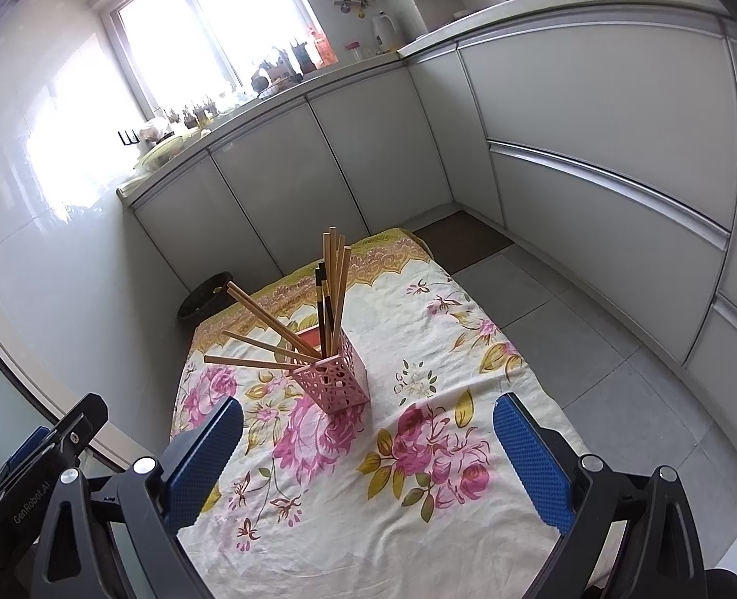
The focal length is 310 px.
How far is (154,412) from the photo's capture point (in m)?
0.70

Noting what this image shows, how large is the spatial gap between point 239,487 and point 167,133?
1.73 meters

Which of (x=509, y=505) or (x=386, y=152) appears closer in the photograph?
(x=509, y=505)

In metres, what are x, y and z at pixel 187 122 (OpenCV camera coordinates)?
(-0.962, -0.957, 1.269)

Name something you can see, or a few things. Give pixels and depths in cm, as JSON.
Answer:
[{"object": "holder", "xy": [334, 378], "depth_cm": 38.0}, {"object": "cloth", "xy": [375, 510], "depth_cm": 28.8}]

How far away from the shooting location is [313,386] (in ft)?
1.26

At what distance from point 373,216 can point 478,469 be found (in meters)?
1.12

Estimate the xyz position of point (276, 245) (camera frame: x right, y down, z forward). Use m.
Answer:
(-0.371, -0.218, 1.213)

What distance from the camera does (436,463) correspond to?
30.8 centimetres

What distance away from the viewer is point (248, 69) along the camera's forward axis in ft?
4.22

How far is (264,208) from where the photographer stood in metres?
1.12

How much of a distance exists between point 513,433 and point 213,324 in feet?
2.61

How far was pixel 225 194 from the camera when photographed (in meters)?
1.05

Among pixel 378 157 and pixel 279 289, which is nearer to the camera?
pixel 279 289

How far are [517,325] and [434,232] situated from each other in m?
0.65

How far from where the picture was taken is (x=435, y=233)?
131.1cm

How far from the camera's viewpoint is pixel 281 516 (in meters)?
0.31

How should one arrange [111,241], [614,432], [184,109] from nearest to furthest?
[614,432] → [111,241] → [184,109]
